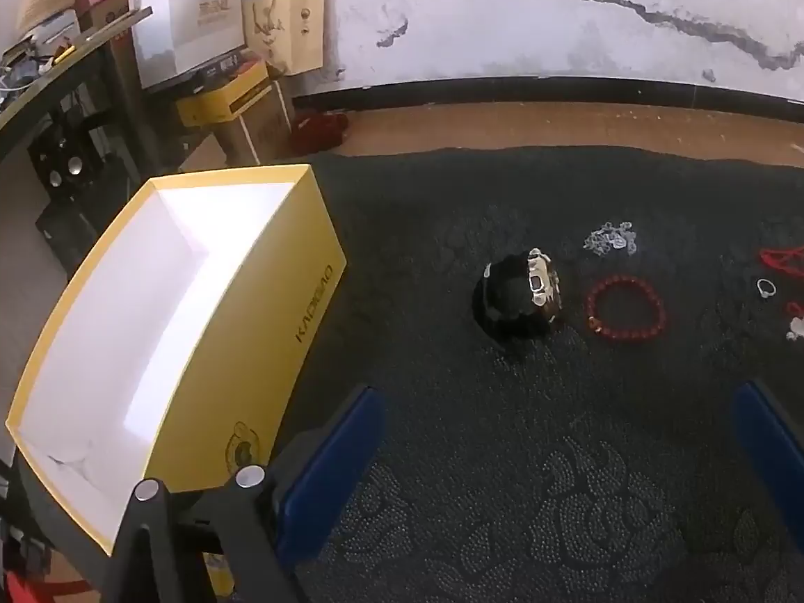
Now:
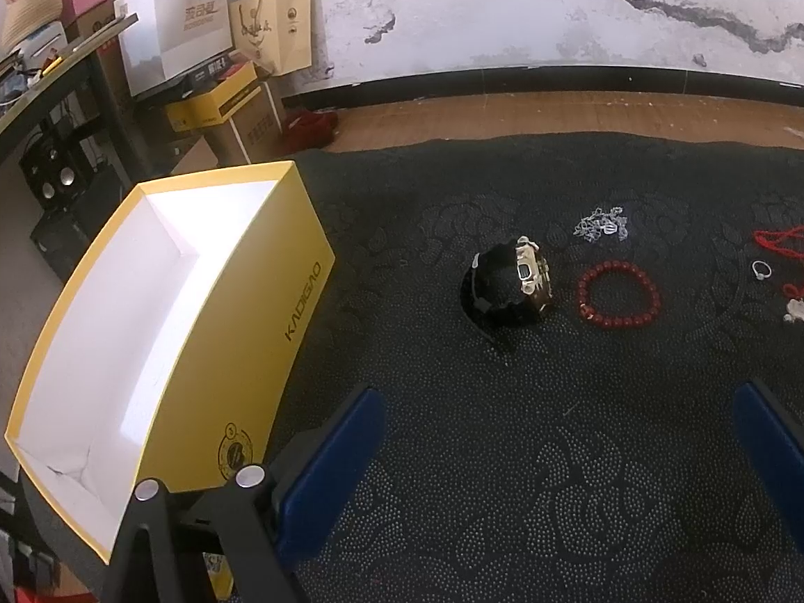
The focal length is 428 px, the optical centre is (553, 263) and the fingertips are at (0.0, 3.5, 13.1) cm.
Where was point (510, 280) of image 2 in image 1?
[521, 291]
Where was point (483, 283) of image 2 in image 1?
[494, 293]
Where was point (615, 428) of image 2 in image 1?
[620, 439]
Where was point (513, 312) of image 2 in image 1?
[523, 323]
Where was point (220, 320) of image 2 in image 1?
[231, 319]
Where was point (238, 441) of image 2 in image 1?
[247, 440]
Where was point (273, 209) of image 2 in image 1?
[288, 212]
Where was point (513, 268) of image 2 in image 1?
[525, 280]
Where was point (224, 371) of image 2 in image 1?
[235, 371]
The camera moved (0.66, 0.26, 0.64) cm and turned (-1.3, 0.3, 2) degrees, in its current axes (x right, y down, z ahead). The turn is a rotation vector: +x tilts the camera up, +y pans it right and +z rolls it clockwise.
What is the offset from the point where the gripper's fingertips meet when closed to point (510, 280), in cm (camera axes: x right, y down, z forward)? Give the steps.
Match in image 1: (521, 291)
Lens distortion: small
With the camera's turn undone = (521, 291) rotated by (1.3, -0.3, -2) degrees = (520, 282)
Parallax in x = 520 − 510 = 10 px
Pixels from centre = 520 − 553 = -33 px
Depth = (focal length × move right − pixels from centre × move ahead) / parallax = (428 × 0.66 − (-33) × 0.64) / 10 = (282.48 − (-21.12)) / 10 = 303.6 / 10 = 30.4 cm
Right of the camera = (x − centre x) × depth / focal length = (510 − 553) × 30.4 / 428 = -3.1 cm
Down from the camera = (y − centre y) × depth / focal length = (280 − 263) × 30.4 / 428 = 1.2 cm
From the fingertips = (right, down, depth) − fingertips = (-3.1, 1.2, 30.4) − (0.0, 3.5, 13.1) = (-3.1, -2.3, 17.3) cm
Between the fingers? no
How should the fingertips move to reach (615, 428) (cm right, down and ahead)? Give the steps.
Match in image 1: (620, 439)
Lens distortion: small
With the camera's turn undone = (620, 439) rotated by (1.3, -0.3, -2) degrees = (623, 425)
Parallax in x = 623 − 615 = 8 px, too small to triangulate
Depth ≈ 25.2 cm
Right of the camera ≈ 3.9 cm
Down from the camera ≈ 10.3 cm
From the fingertips = (right, down, depth) − fingertips = (3.9, 10.3, 25.2) − (0.0, 3.5, 13.1) = (3.9, 6.8, 12.1) cm
Between the fingers? no
